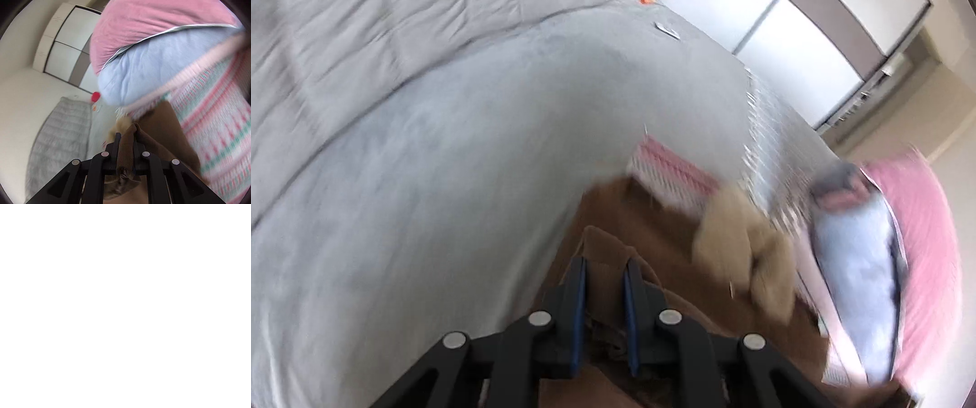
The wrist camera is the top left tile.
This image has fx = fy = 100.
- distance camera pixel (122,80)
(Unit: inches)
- around 15.1 in
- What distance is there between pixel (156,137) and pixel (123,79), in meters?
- around 0.252 m
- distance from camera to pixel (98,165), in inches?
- around 2.5 in
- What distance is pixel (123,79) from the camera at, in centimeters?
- around 38.0 cm
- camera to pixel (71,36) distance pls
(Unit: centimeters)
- around 130.0 cm
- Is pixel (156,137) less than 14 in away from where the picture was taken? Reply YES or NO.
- YES
